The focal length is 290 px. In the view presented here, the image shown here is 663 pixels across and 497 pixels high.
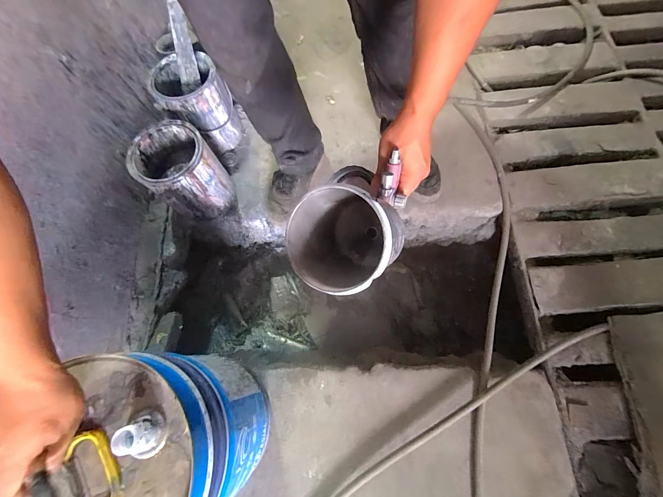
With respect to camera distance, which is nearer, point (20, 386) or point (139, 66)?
point (20, 386)

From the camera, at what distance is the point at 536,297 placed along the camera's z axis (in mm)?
731

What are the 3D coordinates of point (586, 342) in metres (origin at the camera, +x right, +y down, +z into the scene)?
(0.598, 0.222, 0.691)

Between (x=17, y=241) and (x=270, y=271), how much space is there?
2.417 ft

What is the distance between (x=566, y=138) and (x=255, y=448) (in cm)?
109.4

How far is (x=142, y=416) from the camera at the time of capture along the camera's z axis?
32.5 cm

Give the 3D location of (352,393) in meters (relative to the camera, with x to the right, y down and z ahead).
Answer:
(0.047, 0.323, 0.652)

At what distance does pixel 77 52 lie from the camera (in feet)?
2.05

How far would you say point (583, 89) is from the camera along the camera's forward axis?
0.90 meters

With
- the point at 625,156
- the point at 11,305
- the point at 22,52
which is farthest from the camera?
the point at 625,156

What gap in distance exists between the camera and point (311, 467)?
23.77 inches

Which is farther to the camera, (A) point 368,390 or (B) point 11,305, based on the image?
(A) point 368,390

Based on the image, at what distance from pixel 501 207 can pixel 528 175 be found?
0.511ft

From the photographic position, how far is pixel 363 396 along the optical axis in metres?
0.65

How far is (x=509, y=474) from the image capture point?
584mm

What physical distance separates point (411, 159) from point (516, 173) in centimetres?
62.4

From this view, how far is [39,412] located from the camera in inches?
10.48

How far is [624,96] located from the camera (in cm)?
89.3

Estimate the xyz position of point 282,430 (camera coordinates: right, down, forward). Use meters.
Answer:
(-0.105, 0.391, 0.630)

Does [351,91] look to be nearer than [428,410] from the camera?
No

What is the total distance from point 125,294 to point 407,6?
2.735ft

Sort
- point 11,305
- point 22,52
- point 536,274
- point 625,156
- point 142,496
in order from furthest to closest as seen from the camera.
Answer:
point 625,156 > point 536,274 > point 22,52 > point 142,496 > point 11,305

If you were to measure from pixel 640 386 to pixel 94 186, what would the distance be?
4.274 ft
